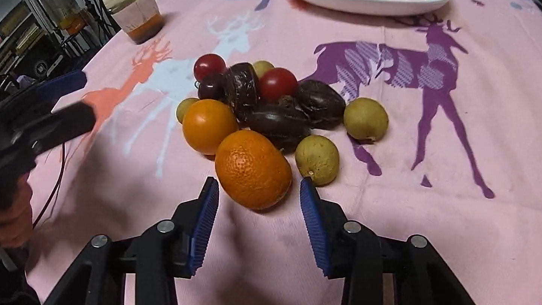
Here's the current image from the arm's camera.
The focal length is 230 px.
### After the wrist spins the camera 180 degrees about its viewing axis, where does the white plate at pixel (366, 5) appear, left or right?
left

### In a NumPy image array indexed as img[row, col] with row 0 at the top, is the row index of the small fruit at pixel (318, 156) smaller than that of the dark wrinkled fruit at pixel (240, 81)?
no

### If this photo were turned upside down, which would then appear higher in it: the dark wrinkled fruit at pixel (240, 81) or the small fruit at pixel (318, 156)?
the small fruit

### Drag the white plate at pixel (366, 5) horizontally toward the nearest side edge of the frame. Which of its sides is at the back, left or right?
left

